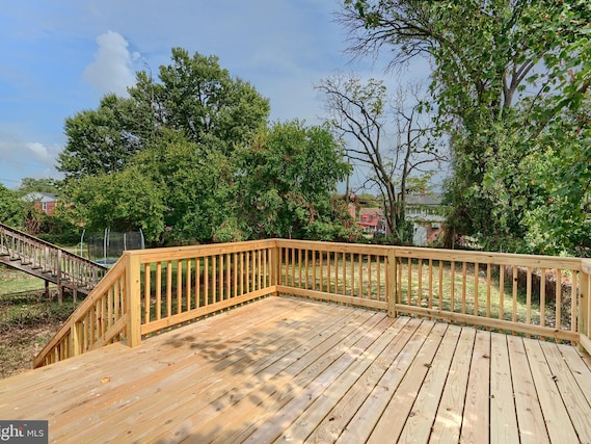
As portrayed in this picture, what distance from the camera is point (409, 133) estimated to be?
12.8m

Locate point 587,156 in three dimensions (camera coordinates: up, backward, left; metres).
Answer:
(0.54, -2.52, -2.42)

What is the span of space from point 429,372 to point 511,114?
9.98 feet

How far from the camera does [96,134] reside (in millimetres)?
23736

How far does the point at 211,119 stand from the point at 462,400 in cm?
2369

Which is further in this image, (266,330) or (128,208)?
(128,208)

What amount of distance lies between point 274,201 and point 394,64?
4785 millimetres

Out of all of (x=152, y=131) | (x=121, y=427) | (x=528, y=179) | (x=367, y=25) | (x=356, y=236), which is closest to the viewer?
(x=121, y=427)

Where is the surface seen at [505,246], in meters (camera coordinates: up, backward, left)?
(-0.65, -8.05, -5.51)

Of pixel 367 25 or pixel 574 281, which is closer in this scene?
pixel 574 281

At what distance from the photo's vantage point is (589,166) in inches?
99.4

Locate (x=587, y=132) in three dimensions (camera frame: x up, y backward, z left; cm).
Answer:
(86, -291, -280)

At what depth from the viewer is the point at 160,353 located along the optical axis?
2966mm

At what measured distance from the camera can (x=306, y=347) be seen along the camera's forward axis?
306 centimetres

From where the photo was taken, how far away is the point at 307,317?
401 centimetres

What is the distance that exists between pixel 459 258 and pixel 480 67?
210 centimetres

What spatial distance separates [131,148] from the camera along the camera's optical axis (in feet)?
81.1

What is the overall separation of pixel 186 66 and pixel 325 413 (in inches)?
1018

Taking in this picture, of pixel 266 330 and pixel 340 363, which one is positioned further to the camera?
pixel 266 330

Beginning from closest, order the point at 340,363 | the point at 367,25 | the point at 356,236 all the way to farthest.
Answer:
the point at 340,363 < the point at 367,25 < the point at 356,236

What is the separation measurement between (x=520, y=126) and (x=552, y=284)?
522cm

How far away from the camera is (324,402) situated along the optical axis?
82.9 inches

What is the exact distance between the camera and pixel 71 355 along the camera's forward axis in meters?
3.85
